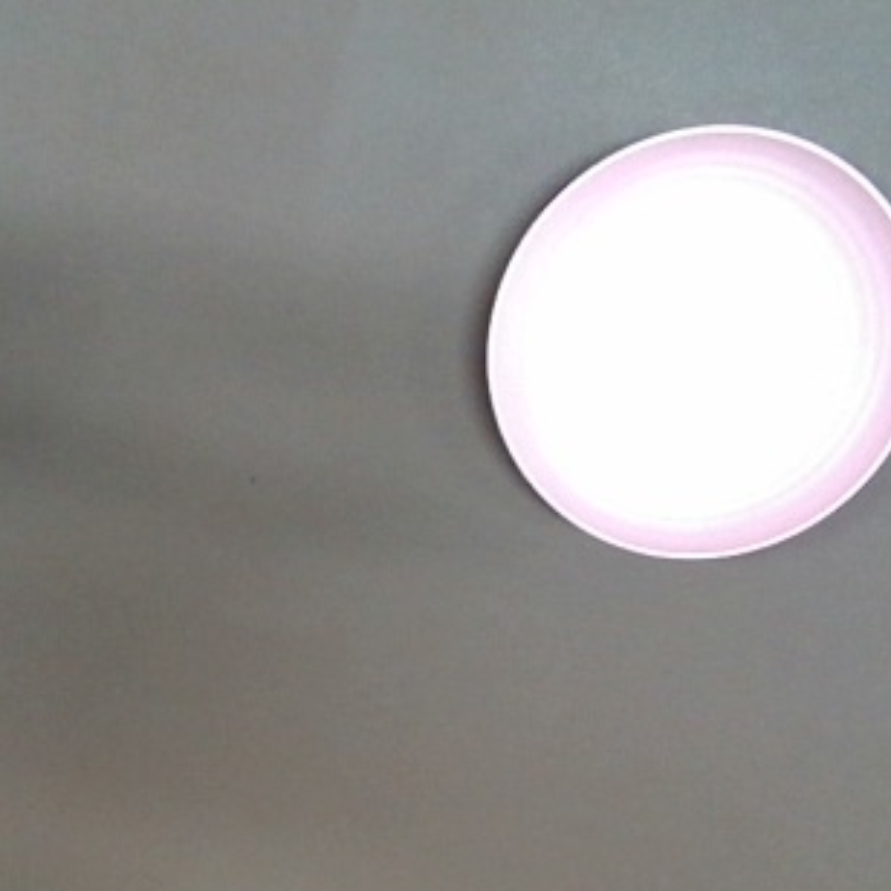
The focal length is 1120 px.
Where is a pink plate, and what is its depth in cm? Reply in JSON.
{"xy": [710, 342], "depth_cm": 51.9}
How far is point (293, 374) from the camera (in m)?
0.560
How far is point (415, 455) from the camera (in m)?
0.565
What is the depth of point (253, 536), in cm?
59.0
